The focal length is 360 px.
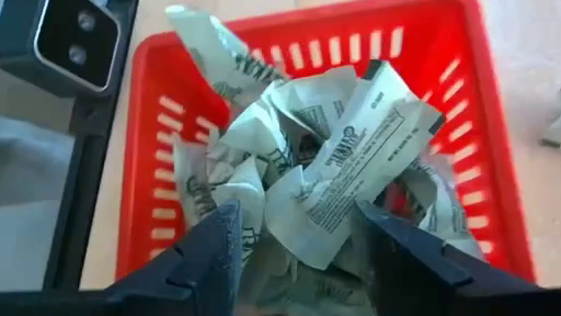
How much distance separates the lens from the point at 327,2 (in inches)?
7.04

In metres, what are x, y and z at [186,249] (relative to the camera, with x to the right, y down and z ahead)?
(-0.019, 0.019, 0.073)

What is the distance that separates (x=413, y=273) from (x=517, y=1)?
5.90 inches

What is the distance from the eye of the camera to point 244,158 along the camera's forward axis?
0.371ft

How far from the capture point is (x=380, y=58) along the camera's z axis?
0.130m

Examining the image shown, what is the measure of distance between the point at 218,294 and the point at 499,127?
8.3cm

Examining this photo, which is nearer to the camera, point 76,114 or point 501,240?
point 501,240

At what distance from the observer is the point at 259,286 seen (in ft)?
0.385

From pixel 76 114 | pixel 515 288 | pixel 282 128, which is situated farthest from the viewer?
pixel 76 114

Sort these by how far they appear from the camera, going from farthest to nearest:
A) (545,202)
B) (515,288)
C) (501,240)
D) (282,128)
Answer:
1. (545,202)
2. (282,128)
3. (501,240)
4. (515,288)

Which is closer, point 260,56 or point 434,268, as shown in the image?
point 434,268

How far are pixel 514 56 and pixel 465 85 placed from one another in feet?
0.226

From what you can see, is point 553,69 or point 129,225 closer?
point 129,225

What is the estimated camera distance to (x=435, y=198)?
0.098m

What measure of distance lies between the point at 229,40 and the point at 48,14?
0.094 metres

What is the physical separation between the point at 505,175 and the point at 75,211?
188 millimetres

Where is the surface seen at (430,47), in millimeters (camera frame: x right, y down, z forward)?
(50, -37, 120)

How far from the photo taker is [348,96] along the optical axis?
0.383 ft

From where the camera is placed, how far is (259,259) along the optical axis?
117 millimetres

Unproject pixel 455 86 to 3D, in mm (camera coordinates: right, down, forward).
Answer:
(54, -22, 112)

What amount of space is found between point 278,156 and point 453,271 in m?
0.058

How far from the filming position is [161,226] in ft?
0.405

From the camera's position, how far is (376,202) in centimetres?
11.0
